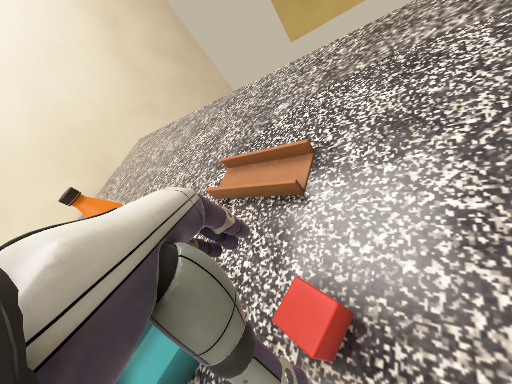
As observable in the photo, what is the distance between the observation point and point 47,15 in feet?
3.680

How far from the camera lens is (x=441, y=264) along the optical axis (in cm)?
20.2

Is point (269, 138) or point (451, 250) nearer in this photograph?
point (451, 250)

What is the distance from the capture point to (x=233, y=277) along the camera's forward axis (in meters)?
0.333

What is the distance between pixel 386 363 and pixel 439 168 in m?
0.210

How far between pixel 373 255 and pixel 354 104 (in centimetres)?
28.1

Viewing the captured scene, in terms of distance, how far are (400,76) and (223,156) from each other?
0.405 meters

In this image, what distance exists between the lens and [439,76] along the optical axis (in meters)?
0.322

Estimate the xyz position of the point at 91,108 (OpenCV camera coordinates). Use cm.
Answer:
(-93.9, -47.7, 124.5)

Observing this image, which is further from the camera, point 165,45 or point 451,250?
point 165,45

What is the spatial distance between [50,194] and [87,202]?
1018 mm

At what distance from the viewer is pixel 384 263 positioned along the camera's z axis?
22.9 cm

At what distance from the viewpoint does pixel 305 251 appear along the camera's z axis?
0.947ft

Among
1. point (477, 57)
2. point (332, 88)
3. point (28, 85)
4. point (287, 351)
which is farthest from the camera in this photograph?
point (28, 85)

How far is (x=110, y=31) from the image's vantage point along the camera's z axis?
1.339 meters

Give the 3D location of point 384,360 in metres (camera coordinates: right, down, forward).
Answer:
(0.111, 0.146, 0.188)

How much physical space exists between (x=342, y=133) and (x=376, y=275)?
237 millimetres

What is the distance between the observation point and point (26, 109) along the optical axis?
1.046 meters

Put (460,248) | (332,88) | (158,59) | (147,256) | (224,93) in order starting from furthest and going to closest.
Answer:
(224,93)
(158,59)
(332,88)
(460,248)
(147,256)

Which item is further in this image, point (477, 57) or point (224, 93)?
point (224, 93)

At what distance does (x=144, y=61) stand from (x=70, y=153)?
79.2cm

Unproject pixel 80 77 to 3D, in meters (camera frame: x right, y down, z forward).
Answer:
(-0.977, -0.637, 1.213)

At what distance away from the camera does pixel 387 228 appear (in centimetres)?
24.6
